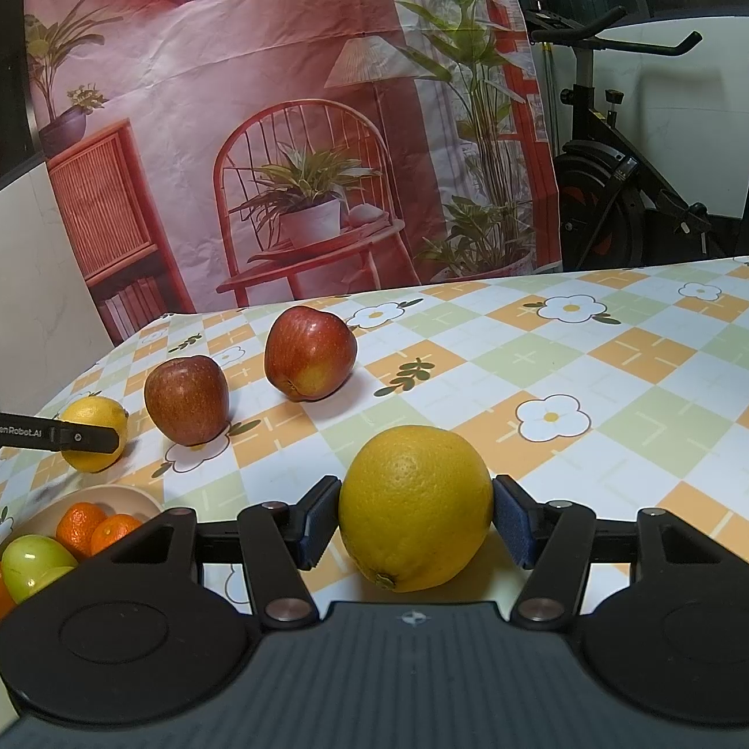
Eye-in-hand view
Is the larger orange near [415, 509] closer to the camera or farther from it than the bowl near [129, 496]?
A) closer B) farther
A
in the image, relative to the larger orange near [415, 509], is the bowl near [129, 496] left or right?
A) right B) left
B
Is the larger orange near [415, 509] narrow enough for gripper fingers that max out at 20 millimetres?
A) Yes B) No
B
